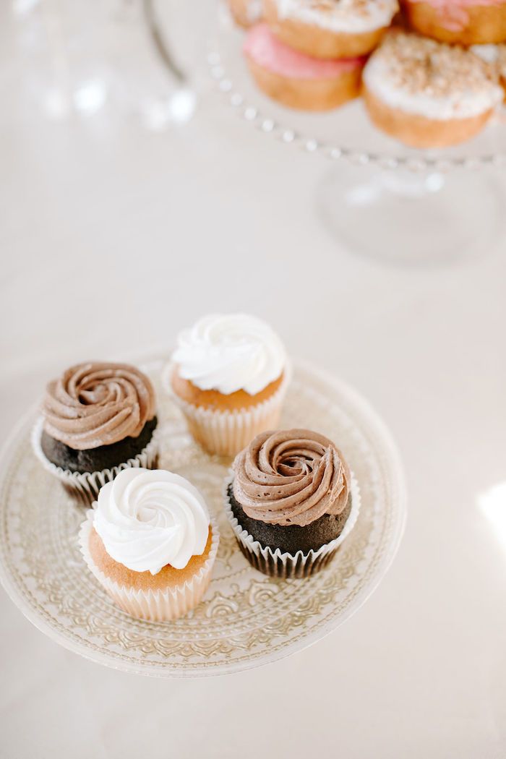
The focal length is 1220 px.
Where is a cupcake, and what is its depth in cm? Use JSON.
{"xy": [150, 543], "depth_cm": 60.3}
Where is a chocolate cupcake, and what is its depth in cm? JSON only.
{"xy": [291, 501], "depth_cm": 61.0}
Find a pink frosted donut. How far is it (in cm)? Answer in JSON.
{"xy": [300, 74], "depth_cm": 77.3}
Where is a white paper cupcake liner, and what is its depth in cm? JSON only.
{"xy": [150, 597], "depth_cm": 61.0}
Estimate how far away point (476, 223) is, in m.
0.94
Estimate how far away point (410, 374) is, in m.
0.82
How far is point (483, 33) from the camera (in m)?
0.74
